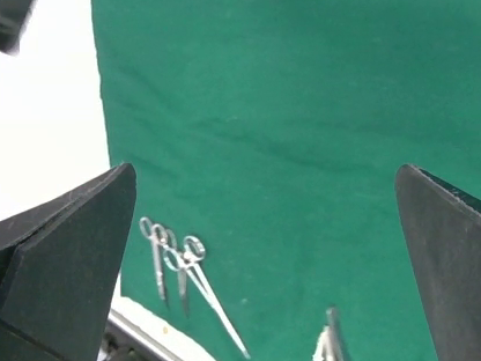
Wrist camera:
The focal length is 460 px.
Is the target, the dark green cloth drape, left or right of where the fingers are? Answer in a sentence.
Relative to the end effector, the dark green cloth drape falls on the right.

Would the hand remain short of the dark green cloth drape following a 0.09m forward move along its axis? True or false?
true

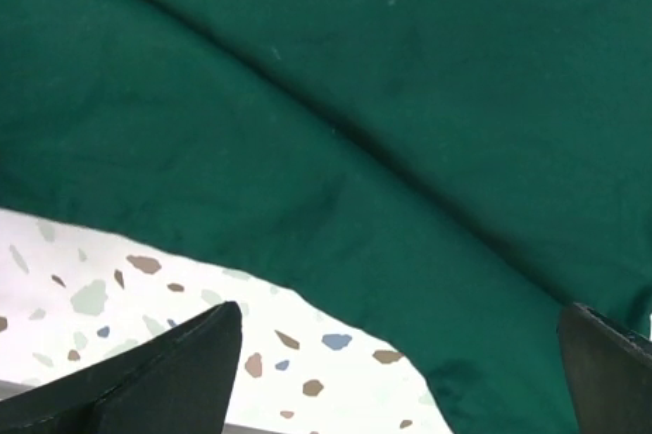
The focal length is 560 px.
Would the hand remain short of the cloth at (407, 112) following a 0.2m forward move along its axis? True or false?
false

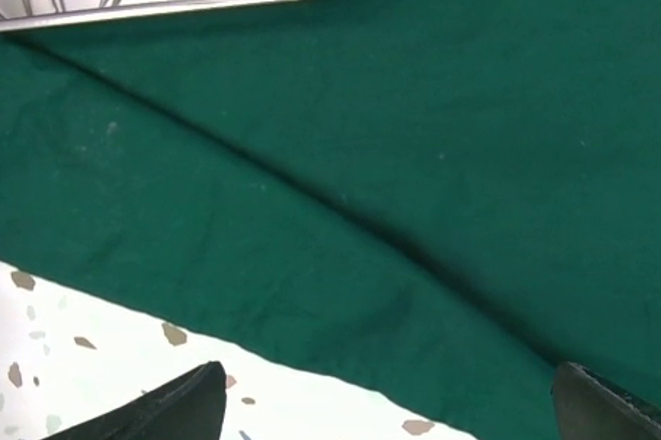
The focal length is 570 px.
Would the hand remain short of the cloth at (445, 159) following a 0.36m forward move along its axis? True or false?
false

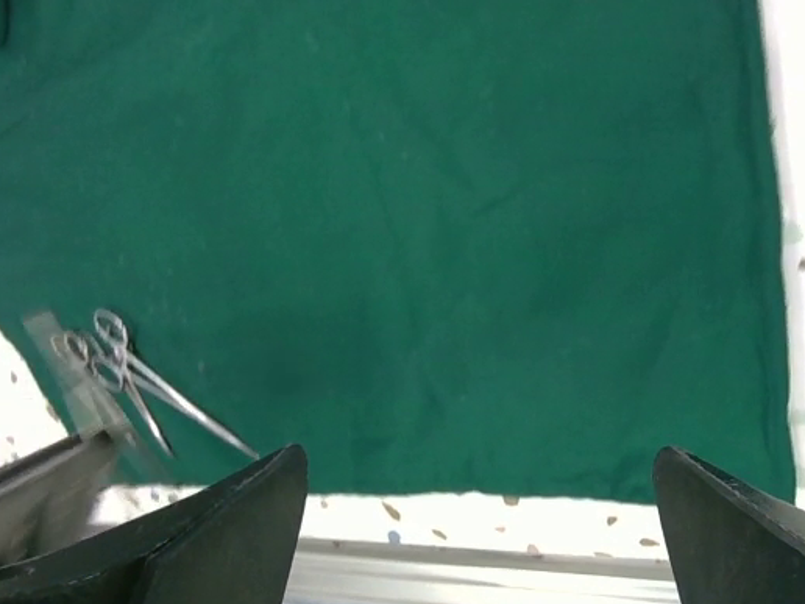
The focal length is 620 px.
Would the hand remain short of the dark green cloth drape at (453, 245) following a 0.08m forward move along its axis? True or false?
true

